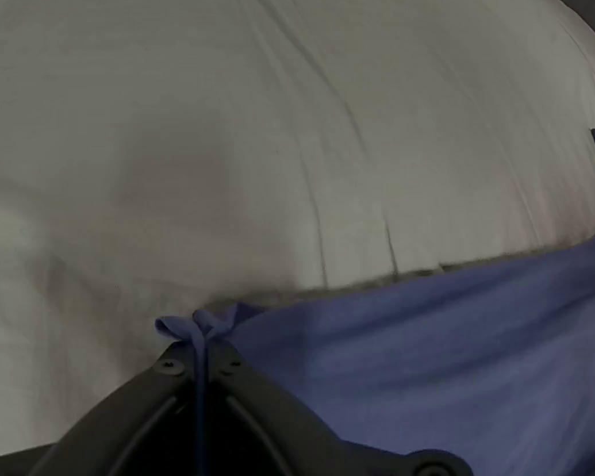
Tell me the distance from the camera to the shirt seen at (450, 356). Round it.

0.17 metres

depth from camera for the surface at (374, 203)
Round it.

0.16 metres

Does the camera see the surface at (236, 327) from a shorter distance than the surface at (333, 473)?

No

